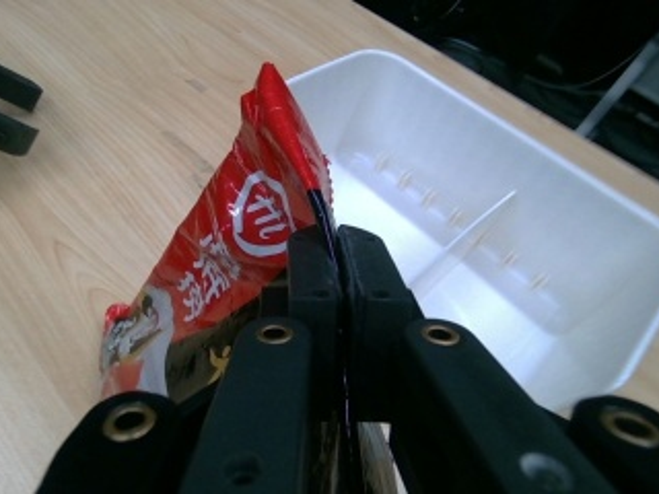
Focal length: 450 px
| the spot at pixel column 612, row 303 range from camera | 281 mm |
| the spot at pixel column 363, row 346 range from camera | 79 mm |
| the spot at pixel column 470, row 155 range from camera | 316 mm |
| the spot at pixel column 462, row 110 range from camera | 309 mm |
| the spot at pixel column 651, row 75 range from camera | 1408 mm |
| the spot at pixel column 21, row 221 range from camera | 284 mm |
